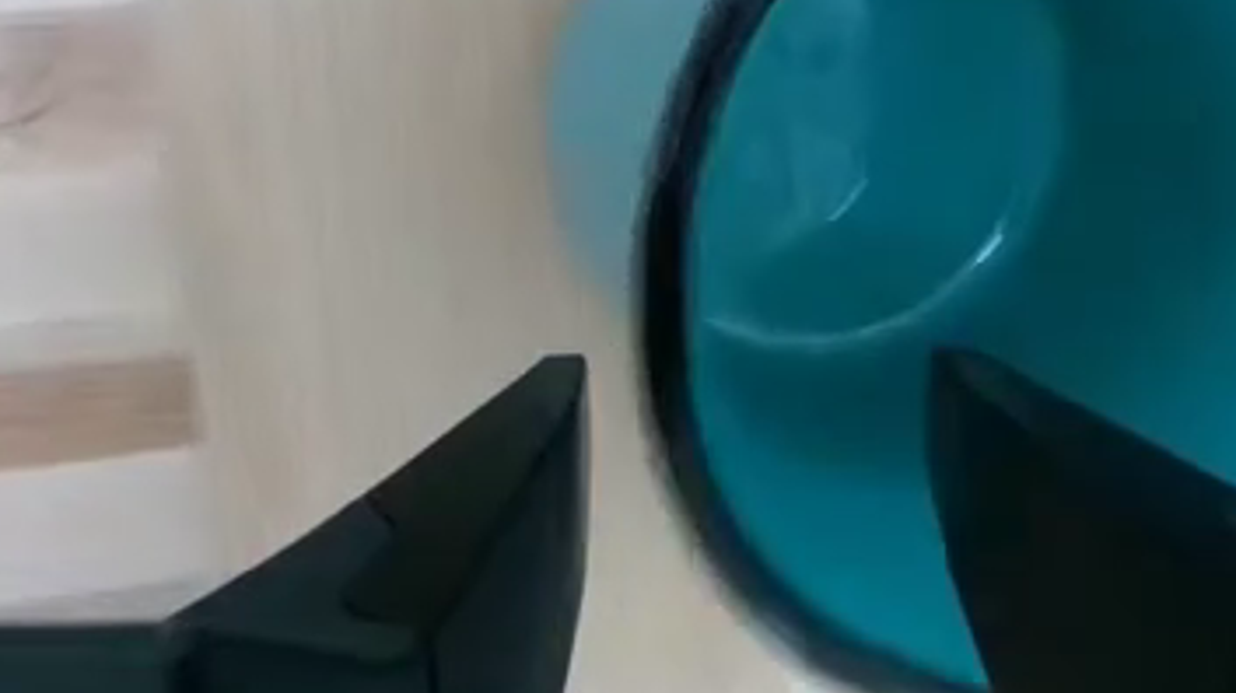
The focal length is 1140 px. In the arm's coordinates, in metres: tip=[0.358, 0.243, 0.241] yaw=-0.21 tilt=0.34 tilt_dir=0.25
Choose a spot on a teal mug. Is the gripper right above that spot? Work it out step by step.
Teal mug: at (1171, 169)
Where the gripper would land: (543, 210)
Gap right in the image ≈ 0.084 m
Gap up in the image ≈ 0.012 m
Image right, in the arm's axes = (cos(yaw), sin(yaw)) = (cos(-0.21), sin(-0.21)) = (0.978, -0.208)
Image up, in the arm's axes = (-sin(yaw), cos(yaw)) = (0.208, 0.978)
Move = gap right · image right + gap up · image up = 0.084 · (0.978, -0.208) + 0.012 · (0.208, 0.978) = (0.085, -0.006) m
Target = tip + move = (0.358, 0.243) + (0.085, -0.006) = (0.443, 0.237) m
Distance to move = √(0.085² + (-0.006)²) = 0.085 m
Lined up (within 0.02 m)? 0.085 ≥ 0.02, so no
